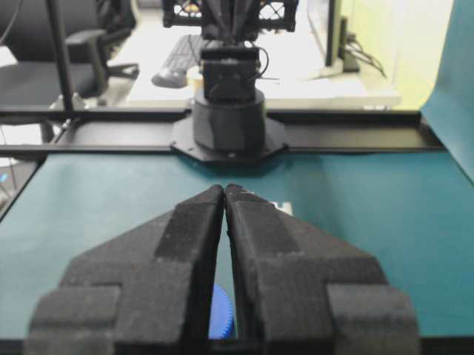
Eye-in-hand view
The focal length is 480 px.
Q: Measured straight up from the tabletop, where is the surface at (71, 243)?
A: Relative to the tabletop, the height of the surface at (71, 243) is 0 mm.
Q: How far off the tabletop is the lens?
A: The camera is 366 mm above the tabletop.
